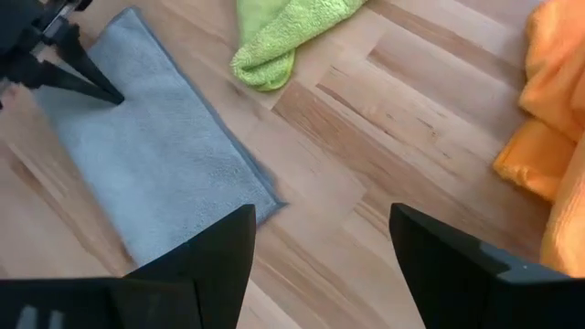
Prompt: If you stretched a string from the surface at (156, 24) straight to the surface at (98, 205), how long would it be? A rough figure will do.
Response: 209 mm

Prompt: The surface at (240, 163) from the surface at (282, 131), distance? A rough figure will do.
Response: 51 mm

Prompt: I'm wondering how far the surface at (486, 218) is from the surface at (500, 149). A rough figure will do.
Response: 58 mm

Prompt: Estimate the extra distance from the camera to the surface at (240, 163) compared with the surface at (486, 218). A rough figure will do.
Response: 47 mm

